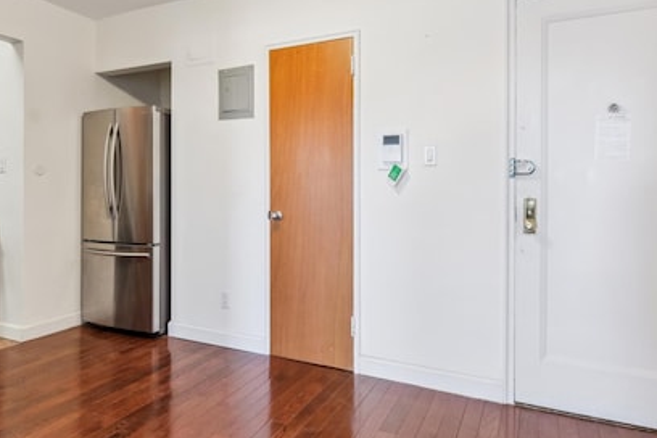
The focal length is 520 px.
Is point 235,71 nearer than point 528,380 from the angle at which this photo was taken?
No

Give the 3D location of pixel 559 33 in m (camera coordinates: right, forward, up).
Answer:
(1.13, 2.57, 0.92)

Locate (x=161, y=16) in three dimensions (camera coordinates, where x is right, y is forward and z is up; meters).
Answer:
(-1.22, 3.71, 1.48)

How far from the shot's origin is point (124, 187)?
375cm

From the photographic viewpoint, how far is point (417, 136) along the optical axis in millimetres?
2892

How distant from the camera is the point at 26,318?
3.65 meters

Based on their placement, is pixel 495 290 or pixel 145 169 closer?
pixel 495 290

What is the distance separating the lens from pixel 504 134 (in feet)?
8.78

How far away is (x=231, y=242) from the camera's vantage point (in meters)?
3.51

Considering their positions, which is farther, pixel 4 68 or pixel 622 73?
pixel 4 68

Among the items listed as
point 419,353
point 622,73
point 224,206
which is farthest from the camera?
point 224,206

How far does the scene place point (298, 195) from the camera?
10.7ft

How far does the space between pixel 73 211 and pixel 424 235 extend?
272cm

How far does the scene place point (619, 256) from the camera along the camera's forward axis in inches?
98.8

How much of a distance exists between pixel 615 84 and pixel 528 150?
0.48 meters

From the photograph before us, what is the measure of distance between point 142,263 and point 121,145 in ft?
2.85

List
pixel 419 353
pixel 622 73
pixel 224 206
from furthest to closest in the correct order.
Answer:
1. pixel 224 206
2. pixel 419 353
3. pixel 622 73

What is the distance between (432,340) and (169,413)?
55.5 inches

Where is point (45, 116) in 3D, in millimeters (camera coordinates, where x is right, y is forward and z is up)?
(-2056, 3694, 746)

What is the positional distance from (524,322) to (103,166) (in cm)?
303

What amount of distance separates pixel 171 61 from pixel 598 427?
11.1 feet

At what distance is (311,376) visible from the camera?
3078mm

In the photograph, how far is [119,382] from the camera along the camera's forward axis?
294 cm
